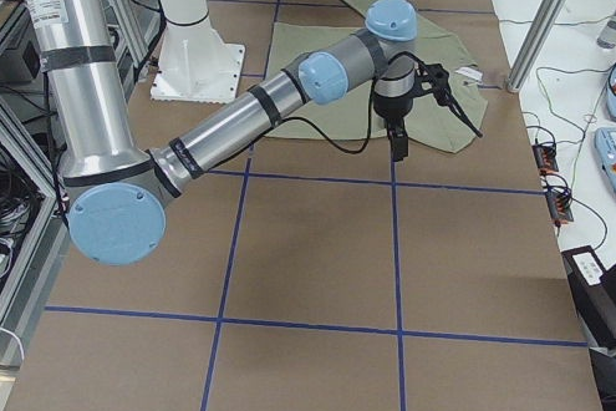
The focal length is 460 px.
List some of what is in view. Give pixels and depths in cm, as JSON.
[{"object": "white base plate", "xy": [196, 65], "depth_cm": 138.1}, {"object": "white hang tag", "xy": [464, 71], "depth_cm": 148.4}]
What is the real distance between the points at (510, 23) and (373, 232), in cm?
120.2
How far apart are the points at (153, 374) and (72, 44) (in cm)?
68.5
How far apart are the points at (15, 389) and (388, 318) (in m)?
0.794
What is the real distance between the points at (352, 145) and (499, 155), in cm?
41.4
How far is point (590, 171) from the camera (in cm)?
139.4
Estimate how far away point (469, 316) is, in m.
1.028
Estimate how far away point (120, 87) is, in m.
0.613
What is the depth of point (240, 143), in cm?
79.6
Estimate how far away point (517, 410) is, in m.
0.914
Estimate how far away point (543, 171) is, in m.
1.365
